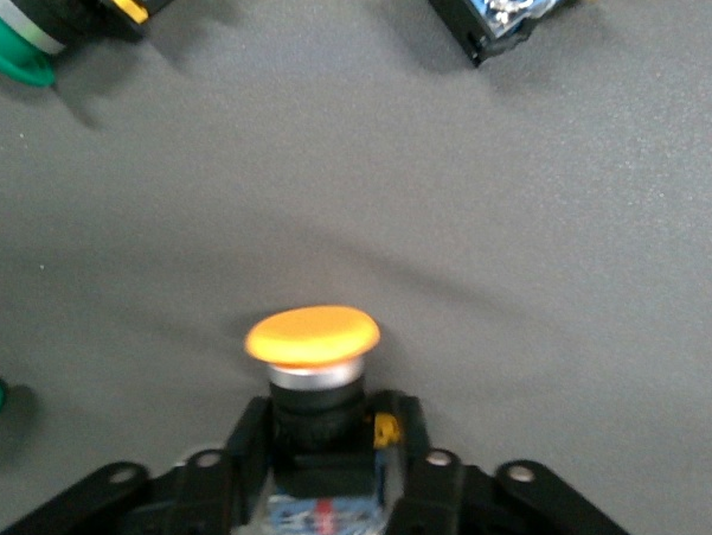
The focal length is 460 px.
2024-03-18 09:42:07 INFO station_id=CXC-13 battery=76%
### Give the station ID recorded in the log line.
The station ID is CXC-13.

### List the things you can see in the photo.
There is a yellow-capped button between black gripper parts, a green-rimmed part at the top left, a black part with something shiny at the top right, and a grey surface.

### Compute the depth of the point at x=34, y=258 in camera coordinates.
162 mm

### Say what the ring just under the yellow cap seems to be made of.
Silvery metal

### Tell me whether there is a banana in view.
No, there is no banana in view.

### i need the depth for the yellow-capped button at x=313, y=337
137 mm

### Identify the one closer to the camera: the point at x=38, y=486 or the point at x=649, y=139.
the point at x=649, y=139

